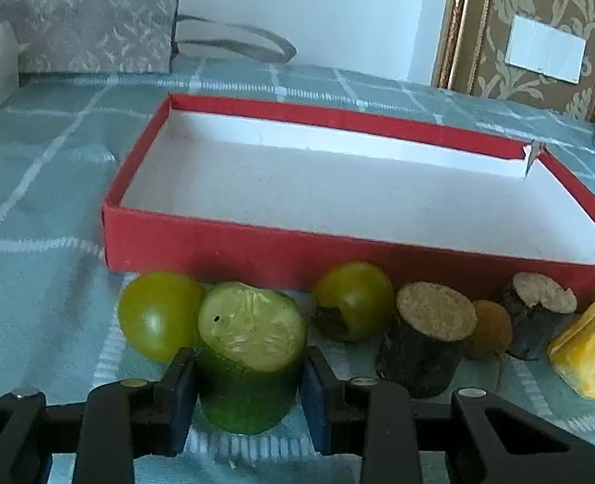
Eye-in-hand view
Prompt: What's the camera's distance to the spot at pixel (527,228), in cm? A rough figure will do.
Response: approximately 33 cm

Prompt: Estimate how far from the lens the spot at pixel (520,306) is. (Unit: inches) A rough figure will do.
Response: approximately 8 in

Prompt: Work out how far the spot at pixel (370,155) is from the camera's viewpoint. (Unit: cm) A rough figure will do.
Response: approximately 39 cm

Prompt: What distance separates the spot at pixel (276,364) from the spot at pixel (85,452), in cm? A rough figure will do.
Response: approximately 7 cm

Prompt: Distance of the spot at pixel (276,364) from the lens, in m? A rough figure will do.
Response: approximately 0.13 m

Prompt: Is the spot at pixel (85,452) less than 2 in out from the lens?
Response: no

